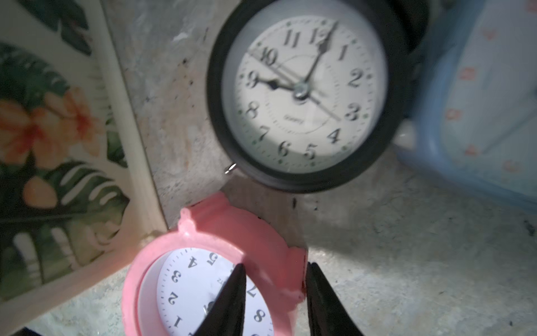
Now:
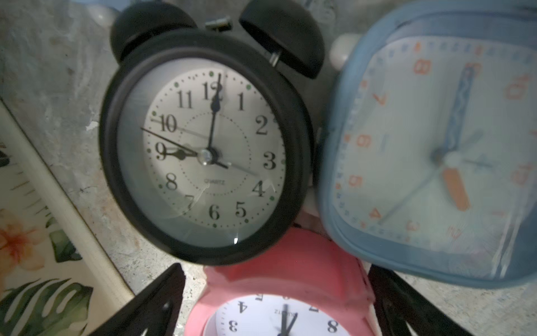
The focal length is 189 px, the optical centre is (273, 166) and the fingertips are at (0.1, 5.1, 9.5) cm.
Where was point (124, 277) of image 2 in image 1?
[160, 199]
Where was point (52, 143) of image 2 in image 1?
[134, 48]
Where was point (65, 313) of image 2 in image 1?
[105, 207]
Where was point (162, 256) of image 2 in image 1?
[209, 182]
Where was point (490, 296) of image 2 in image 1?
out of view
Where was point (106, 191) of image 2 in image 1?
[174, 103]
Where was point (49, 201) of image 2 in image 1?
[114, 102]
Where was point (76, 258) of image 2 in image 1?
[123, 164]
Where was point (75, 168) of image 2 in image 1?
[149, 76]
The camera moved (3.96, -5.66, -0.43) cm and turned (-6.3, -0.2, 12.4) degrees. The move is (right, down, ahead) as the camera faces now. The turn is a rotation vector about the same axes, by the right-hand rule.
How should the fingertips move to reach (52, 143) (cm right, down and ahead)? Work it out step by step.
Same point in image 1: (134, 48)
Lens distortion: small
Corrected for the turn = (134, 48) rotated by (6.3, 0.2, -12.4) degrees = (99, 54)
Shift in y = 54 - 143 = -89 px
Pixels from centre = 54 - 166 = -112 px
Depth = (focal length * move down - pixels from centre * move ahead) / shift = (189 * (-5.66) - (-112) * (-0.43)) / (-89) = (-1069.74 - 48.16) / (-89) = -1117.9 / (-89) = 12.6 cm
Right of the camera = (x - centre x) * depth / focal length = (52 - 273) * 12.6 / 189 = -14.7 cm
Down from the camera = (y - centre y) * depth / focal length = (143 - 166) * 12.6 / 189 = -1.5 cm
From the fingertips = (right, down, depth) - fingertips = (-14.7, -1.5, 12.6) - (0.1, 5.1, 9.5) = (-14.8, -6.6, 3.1) cm
If I closed now, would that point be between the fingertips? no
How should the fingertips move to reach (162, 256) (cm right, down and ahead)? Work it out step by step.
Same point in image 1: (209, 182)
Lens distortion: small
Corrected for the turn = (209, 182) rotated by (6.3, 0.2, -12.4) degrees = (213, 175)
Shift in y = 175 - 256 = -81 px
Pixels from centre = 175 - 166 = 9 px
Depth = (focal length * move down - pixels from centre * move ahead) / shift = (189 * (-5.66) - 9 * (-0.43)) / (-81) = (-1069.74 - (-3.87)) / (-81) = -1065.87 / (-81) = 13.2 cm
Right of the camera ~ -7.8 cm
Down from the camera ~ 5.9 cm
From the fingertips = (right, down, depth) - fingertips = (-7.8, 5.9, 13.2) - (0.1, 5.1, 9.5) = (-7.9, 0.8, 3.7) cm
If I closed now, would that point be between the fingertips? no
